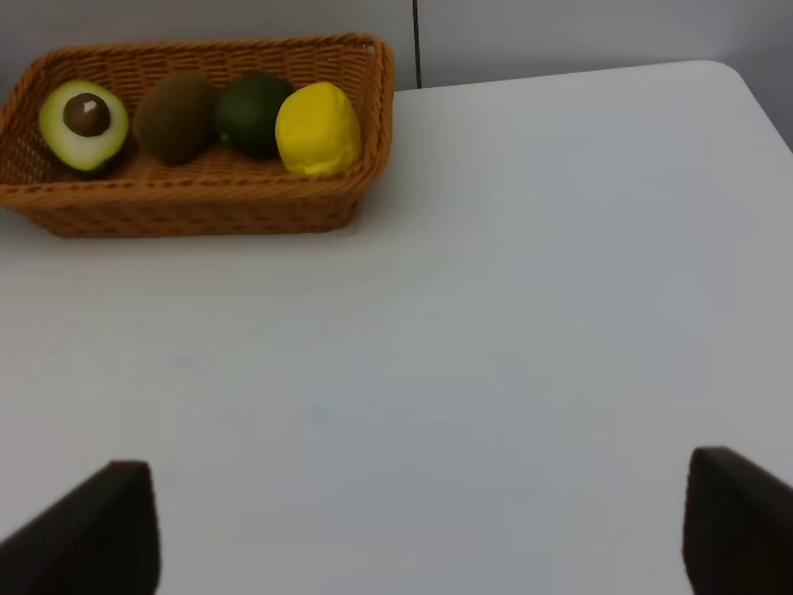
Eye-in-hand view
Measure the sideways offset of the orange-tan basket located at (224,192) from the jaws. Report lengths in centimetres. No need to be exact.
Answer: Left by 11cm.
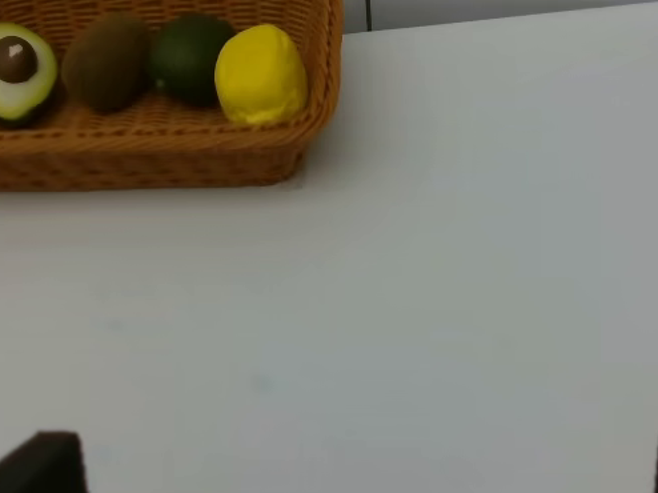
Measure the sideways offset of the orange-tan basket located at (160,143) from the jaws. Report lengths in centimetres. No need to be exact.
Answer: Left by 11cm.
